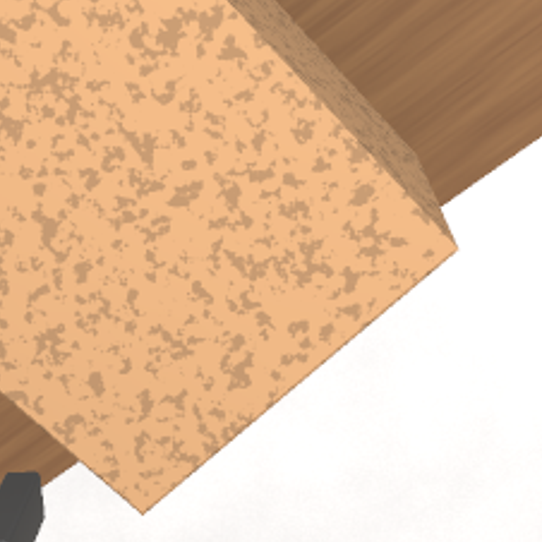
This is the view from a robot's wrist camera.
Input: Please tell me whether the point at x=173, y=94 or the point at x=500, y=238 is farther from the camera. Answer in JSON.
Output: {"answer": "point at x=500, y=238"}
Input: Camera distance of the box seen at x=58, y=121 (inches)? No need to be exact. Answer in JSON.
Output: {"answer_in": 6}
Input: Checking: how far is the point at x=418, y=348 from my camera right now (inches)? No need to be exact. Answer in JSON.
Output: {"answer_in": 9}
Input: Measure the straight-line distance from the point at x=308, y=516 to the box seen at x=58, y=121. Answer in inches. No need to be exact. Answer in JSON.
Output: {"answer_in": 5}
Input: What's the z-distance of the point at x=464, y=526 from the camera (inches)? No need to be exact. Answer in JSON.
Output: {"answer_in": 10}
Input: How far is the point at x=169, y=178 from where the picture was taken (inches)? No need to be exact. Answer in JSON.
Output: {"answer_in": 6}
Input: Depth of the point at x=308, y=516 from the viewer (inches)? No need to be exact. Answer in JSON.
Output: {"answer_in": 10}
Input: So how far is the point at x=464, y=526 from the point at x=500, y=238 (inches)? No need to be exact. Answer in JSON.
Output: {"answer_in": 3}
